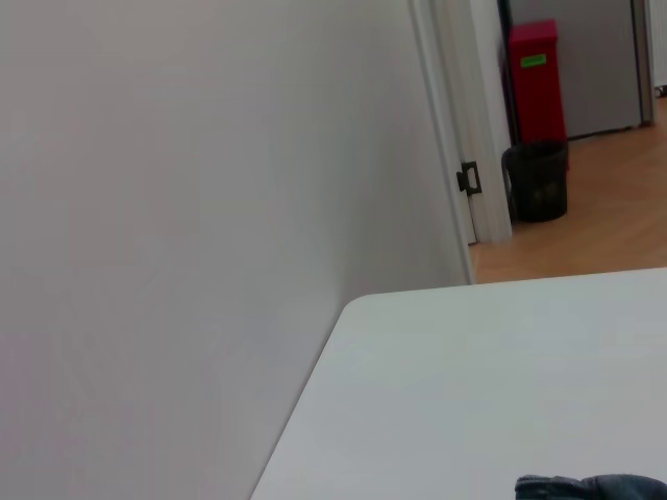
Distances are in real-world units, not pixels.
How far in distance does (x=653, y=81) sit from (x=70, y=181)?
3187mm

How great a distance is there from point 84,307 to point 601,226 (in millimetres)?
2281

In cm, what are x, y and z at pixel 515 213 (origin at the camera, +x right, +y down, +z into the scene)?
(75.6, -16.2, 255.6)

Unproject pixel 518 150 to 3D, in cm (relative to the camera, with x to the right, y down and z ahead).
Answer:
(74.2, -39.9, 247.3)

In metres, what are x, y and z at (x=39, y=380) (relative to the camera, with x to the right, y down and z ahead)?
(-0.155, 0.069, 0.346)

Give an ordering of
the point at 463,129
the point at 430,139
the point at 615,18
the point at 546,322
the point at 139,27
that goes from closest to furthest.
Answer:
1. the point at 139,27
2. the point at 546,322
3. the point at 430,139
4. the point at 463,129
5. the point at 615,18

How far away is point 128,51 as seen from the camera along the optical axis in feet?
1.47

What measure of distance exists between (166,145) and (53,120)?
108 millimetres

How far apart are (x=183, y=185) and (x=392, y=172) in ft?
1.98

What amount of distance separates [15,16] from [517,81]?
2.57m

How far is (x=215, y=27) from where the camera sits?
1.853ft

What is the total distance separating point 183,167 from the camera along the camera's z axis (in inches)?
19.43

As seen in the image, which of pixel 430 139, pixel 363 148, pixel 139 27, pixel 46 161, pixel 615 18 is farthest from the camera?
pixel 615 18

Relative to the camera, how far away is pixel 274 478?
534 mm

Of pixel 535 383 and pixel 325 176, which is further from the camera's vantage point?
pixel 325 176

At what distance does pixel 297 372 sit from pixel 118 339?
10.22 inches

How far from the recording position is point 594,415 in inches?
19.49

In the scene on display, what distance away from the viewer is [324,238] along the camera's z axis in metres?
0.74

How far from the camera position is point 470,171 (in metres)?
2.35

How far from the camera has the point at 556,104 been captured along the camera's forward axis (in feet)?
8.82

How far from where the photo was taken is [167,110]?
483mm

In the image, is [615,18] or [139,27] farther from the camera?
[615,18]
